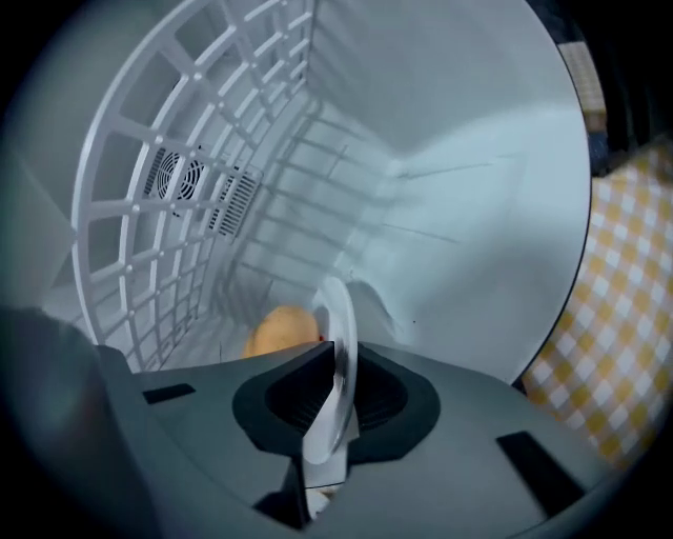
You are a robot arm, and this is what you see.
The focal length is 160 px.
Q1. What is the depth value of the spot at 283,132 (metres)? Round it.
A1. 0.16 m

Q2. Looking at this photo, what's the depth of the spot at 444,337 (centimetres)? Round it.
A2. 7 cm

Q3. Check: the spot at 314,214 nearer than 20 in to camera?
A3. yes

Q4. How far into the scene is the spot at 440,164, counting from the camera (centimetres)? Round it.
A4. 12 cm

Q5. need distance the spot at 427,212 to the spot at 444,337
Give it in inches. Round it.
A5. 4 in

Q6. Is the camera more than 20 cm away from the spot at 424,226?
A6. no

